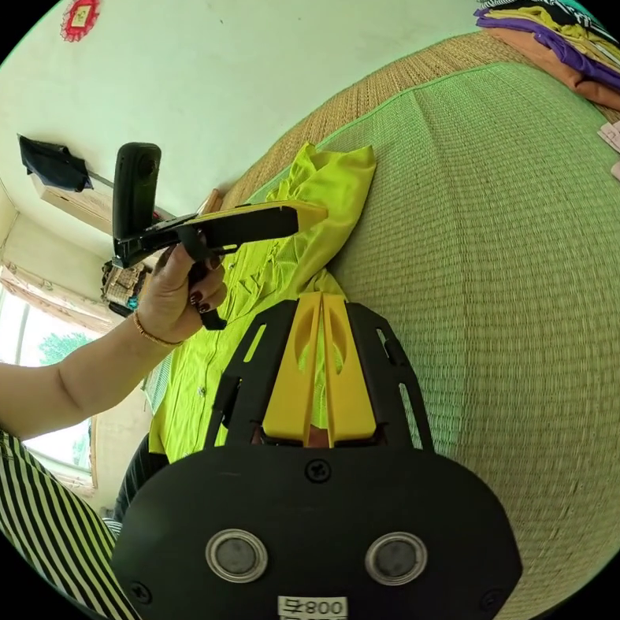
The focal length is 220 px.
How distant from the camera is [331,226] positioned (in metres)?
0.222

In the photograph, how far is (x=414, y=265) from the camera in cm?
15.9

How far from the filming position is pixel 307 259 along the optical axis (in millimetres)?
224

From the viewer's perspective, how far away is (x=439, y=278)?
14.0 cm

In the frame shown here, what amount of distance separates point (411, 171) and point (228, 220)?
0.614 feet

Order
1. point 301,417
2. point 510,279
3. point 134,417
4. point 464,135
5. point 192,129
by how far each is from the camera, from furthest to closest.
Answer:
point 134,417 > point 192,129 > point 464,135 > point 510,279 > point 301,417

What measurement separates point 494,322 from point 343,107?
0.540 m

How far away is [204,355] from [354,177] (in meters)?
0.418

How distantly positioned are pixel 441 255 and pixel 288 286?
0.160 metres

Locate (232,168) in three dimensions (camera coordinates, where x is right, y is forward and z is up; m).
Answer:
(-0.332, 0.775, 0.587)

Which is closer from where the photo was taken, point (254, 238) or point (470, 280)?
point (470, 280)

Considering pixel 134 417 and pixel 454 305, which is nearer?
pixel 454 305

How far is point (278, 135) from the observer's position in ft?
1.984

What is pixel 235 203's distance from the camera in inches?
27.31

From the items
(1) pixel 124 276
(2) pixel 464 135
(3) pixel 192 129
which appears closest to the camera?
(2) pixel 464 135

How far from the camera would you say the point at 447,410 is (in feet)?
0.359

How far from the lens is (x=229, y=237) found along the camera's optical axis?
16.3 cm

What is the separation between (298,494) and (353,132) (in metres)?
0.445

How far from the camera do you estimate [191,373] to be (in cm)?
45.3

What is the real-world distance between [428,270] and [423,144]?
6.27 inches

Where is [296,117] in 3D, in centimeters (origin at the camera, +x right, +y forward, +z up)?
(-4.7, 53.2, 60.0)

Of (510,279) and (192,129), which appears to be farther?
(192,129)

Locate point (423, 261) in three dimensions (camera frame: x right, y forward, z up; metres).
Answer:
(0.088, 0.155, 0.037)
